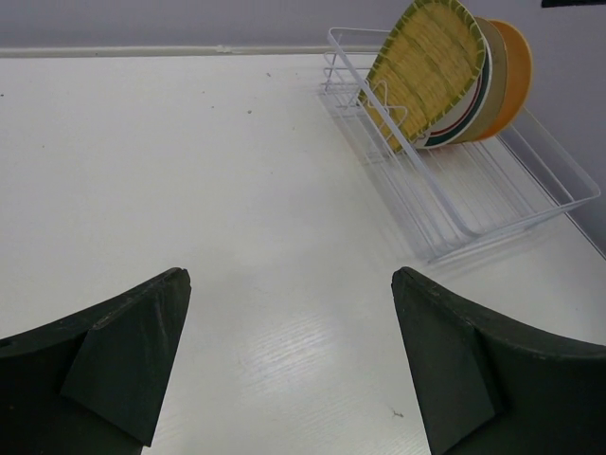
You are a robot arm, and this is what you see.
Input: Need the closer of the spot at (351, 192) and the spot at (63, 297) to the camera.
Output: the spot at (63, 297)
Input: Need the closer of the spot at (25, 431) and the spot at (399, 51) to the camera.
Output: the spot at (25, 431)
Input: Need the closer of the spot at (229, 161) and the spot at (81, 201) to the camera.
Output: the spot at (81, 201)
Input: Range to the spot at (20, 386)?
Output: 63 millimetres
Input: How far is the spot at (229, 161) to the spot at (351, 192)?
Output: 185 millimetres
